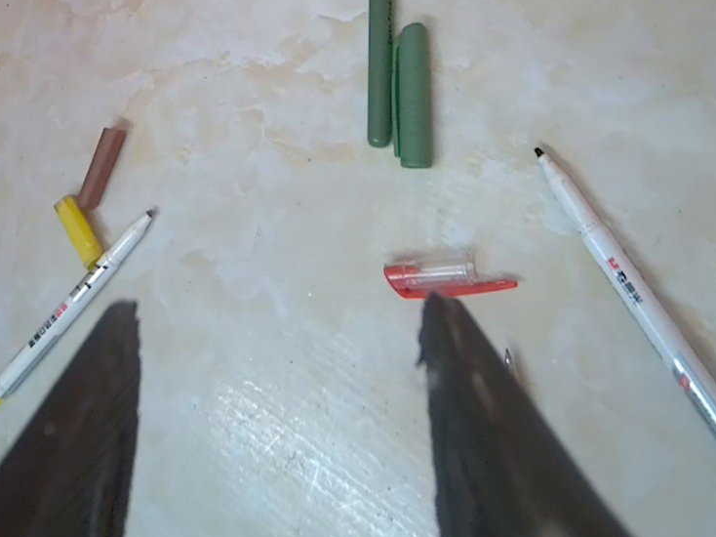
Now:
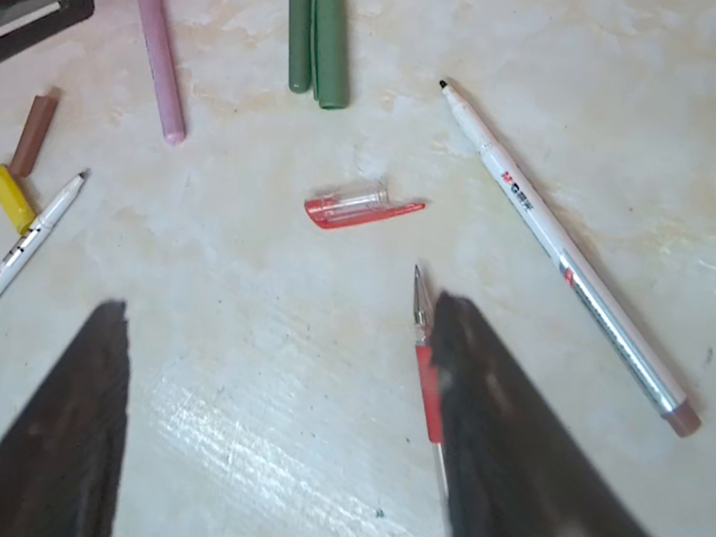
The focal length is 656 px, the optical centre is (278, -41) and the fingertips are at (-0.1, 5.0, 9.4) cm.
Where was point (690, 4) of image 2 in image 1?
out of view
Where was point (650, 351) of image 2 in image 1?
out of view
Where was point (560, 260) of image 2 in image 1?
[674, 363]
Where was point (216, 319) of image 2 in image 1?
[287, 380]
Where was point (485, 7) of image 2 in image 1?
[586, 69]
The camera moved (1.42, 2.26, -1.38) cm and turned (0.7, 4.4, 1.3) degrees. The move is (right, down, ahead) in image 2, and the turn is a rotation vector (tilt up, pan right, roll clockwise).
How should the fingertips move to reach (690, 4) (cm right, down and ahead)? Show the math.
Match in image 1: out of view, so can't triangulate
Depth by eye ≈ 25.2 cm
Right of the camera = (x - centre x) × depth / focal length = (690 - 278) × 25.2 / 656 = 15.8 cm
Down from the camera = (y - centre y) × depth / focal length = (4 - (-41)) × 25.2 / 656 = 1.7 cm
From the fingertips = (right, down, depth) - fingertips = (15.8, 1.7, 25.2) - (-0.1, 5.0, 9.4) = (15.9, -3.3, 15.8) cm
Between the fingers? no
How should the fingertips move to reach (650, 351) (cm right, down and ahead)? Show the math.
Match in image 1: out of view, so can't triangulate
Depth by eye ≈ 22.1 cm
Right of the camera ≈ 12.5 cm
Down from the camera ≈ 12.4 cm
From the fingertips = (right, down, depth) - fingertips = (12.5, 12.4, 22.1) - (-0.1, 5.0, 9.4) = (12.6, 7.4, 12.7) cm
Between the fingers? no
